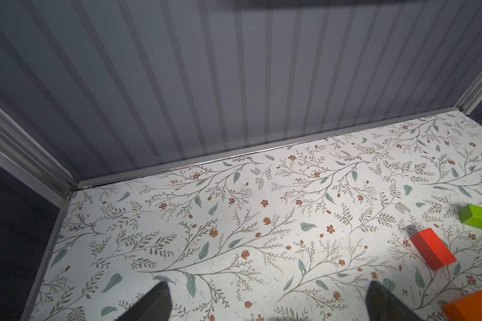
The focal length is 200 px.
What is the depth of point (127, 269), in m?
0.339
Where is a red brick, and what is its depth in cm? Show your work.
Position in the image: (433, 248)
Opposite edges: (423, 257), (442, 242)
Apparent span = √((442 − 423)² + (257 − 242)²) = 24 px
Real span ≈ 4.1 cm
Depth = focal length × real span ÷ apparent span = 200 × 4.1 ÷ 24 = 34.2 cm
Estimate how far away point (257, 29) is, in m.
0.362
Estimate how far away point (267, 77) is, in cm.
43.3
